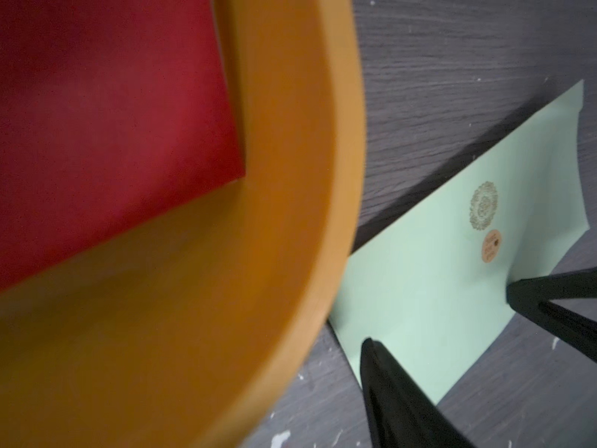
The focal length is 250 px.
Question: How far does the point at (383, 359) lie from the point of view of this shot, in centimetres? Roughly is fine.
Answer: ~8 cm

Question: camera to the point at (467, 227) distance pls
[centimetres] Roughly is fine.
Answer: ~14 cm

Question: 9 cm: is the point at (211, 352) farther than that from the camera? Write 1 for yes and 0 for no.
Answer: 0

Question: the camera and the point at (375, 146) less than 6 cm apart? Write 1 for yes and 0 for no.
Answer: 0

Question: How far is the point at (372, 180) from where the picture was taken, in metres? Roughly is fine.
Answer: ~0.12 m

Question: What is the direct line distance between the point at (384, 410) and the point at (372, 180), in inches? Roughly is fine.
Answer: ~3 in

